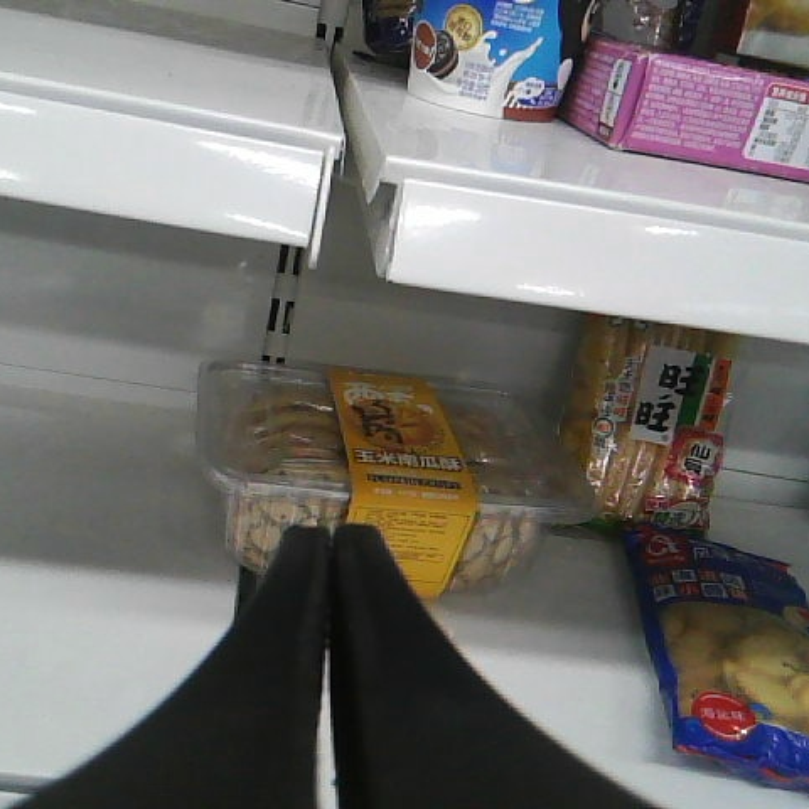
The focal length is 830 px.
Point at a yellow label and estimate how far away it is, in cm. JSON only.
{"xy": [412, 481], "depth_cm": 46.9}
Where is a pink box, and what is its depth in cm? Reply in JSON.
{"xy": [651, 101], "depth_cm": 30.9}
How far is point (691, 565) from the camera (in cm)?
55.2
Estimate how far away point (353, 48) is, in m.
0.540
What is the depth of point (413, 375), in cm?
66.3
